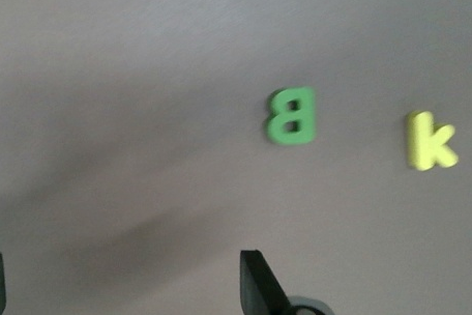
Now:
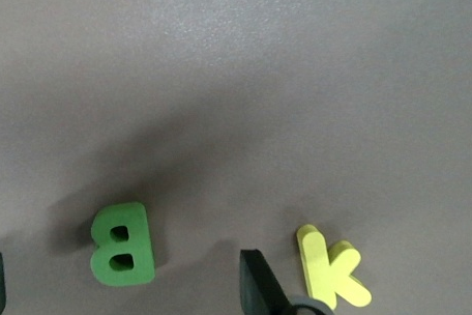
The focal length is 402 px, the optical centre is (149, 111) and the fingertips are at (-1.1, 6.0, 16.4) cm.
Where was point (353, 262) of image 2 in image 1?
[449, 134]
